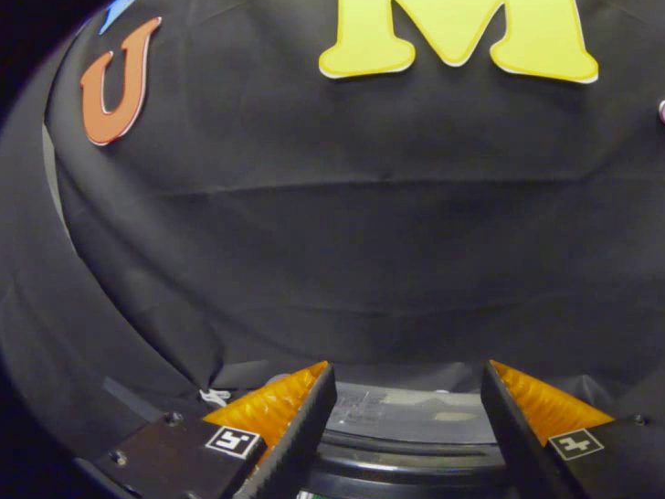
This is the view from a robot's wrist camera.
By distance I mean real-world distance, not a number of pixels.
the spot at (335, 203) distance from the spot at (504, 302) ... 31.8 cm
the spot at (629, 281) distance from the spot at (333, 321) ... 56.3 cm
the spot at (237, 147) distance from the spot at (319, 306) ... 31.8 cm
